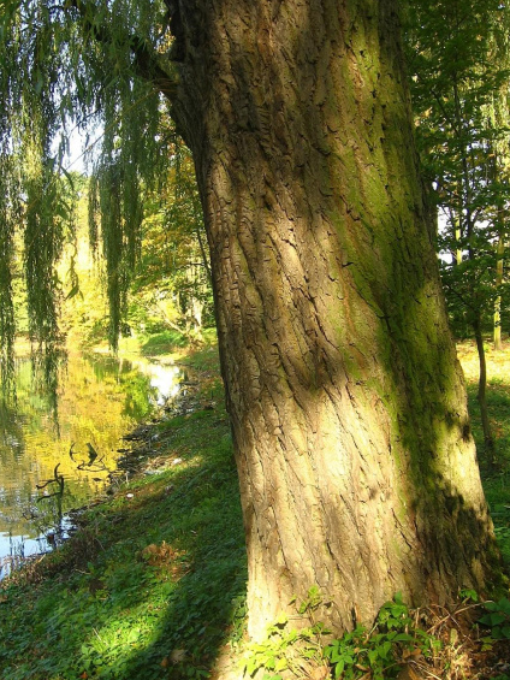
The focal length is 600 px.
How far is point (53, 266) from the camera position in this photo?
11.0ft

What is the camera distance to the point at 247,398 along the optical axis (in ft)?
7.71

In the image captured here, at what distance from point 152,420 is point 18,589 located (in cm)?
743

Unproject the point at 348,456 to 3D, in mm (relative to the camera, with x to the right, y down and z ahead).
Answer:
(340, 426, 2202)

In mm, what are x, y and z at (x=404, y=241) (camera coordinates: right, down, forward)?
(577, -381, 2320)

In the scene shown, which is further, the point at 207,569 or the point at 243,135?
the point at 207,569

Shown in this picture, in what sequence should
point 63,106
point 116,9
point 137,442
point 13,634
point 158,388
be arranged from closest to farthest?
point 63,106, point 116,9, point 13,634, point 137,442, point 158,388

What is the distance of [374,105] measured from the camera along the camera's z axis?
227cm

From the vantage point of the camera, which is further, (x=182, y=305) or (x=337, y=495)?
(x=182, y=305)

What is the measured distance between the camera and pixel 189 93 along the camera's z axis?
8.23 feet

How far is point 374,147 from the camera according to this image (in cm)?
228

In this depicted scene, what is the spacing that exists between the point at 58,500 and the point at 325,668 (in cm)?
559

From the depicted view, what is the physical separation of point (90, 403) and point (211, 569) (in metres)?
11.9

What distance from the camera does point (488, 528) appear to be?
2408 millimetres

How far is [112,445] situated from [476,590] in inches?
357

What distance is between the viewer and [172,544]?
14.8 feet

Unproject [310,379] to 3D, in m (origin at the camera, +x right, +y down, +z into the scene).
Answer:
(0.21, 0.15, 2.24)

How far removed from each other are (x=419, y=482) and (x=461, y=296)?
105 inches

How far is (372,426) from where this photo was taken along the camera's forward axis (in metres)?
2.20

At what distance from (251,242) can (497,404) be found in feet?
18.0

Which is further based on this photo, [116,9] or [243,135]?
[116,9]

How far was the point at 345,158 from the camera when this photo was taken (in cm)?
224

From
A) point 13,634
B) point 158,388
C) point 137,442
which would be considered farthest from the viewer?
point 158,388
